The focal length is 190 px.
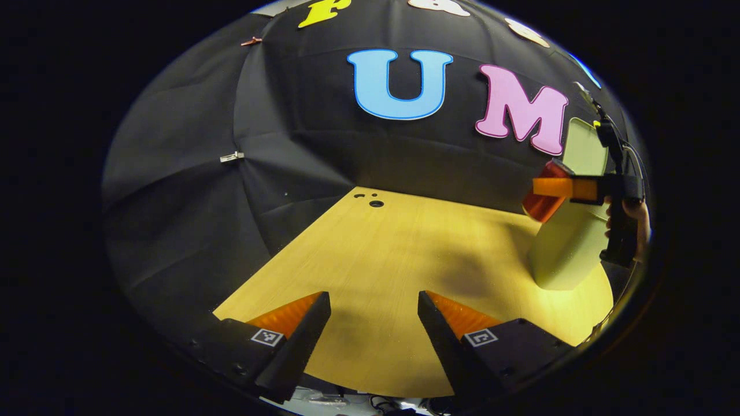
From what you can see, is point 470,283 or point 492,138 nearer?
point 470,283

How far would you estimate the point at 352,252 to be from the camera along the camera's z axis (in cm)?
42.8

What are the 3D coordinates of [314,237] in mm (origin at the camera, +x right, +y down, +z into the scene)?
(-151, 74, 475)

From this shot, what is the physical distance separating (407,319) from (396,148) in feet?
1.877

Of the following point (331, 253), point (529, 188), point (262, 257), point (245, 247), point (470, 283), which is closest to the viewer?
point (470, 283)

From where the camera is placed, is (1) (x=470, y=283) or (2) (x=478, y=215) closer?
(1) (x=470, y=283)

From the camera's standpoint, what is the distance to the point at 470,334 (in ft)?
0.227

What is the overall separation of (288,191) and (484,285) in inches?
30.97

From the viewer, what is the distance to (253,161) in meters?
0.573

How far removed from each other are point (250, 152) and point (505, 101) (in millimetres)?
897

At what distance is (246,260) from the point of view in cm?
64.2

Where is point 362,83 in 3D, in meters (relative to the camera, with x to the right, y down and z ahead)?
(-0.026, -0.472, 0.457)

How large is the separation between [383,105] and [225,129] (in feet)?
1.790

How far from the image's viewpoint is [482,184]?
583mm

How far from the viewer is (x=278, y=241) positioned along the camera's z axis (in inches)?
30.25

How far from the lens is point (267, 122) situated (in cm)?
54.9

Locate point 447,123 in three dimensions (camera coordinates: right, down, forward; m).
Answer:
(0.242, -0.318, 0.484)

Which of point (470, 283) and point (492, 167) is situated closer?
point (470, 283)

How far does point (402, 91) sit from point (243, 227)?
2.609 feet

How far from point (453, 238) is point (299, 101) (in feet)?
2.508

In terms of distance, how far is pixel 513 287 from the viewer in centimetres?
30.9

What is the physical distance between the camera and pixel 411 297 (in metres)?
0.313

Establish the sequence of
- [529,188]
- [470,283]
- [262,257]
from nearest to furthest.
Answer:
1. [470,283]
2. [529,188]
3. [262,257]
